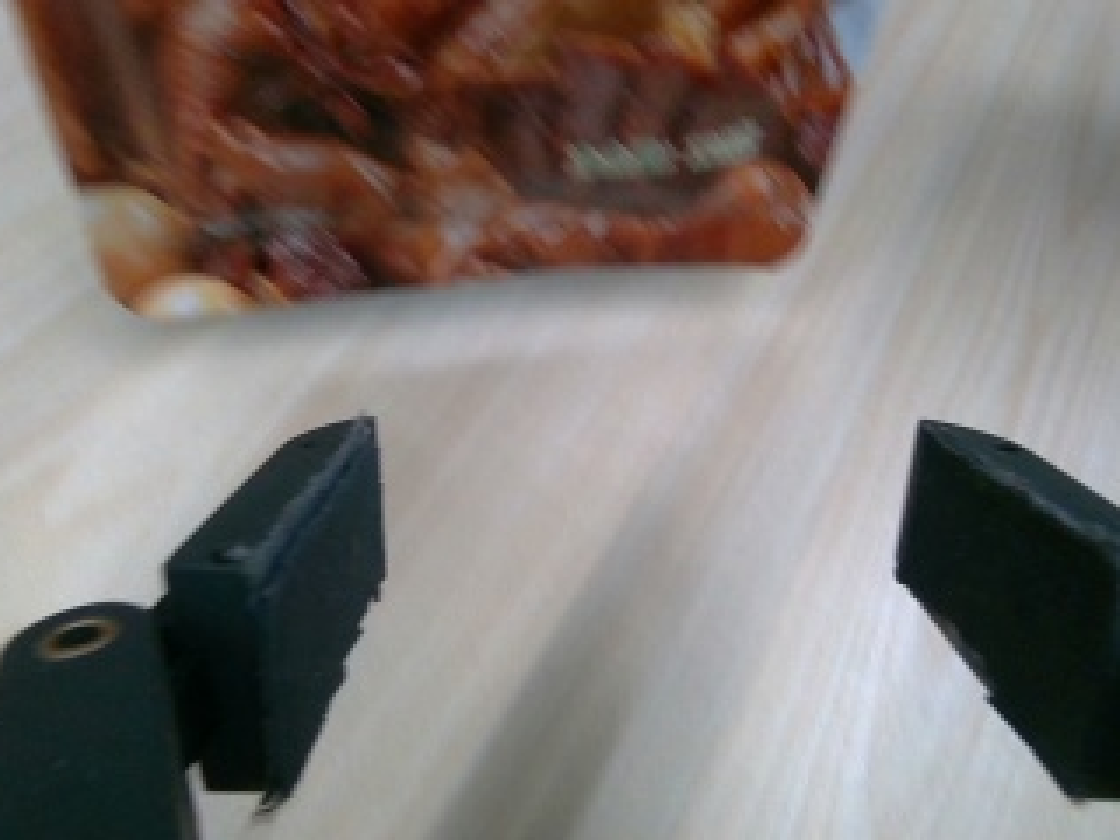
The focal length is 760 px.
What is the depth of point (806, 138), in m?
0.174
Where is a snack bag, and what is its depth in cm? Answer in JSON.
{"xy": [435, 148], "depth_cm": 16.1}
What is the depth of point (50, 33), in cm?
13.2
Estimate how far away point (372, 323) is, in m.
0.195
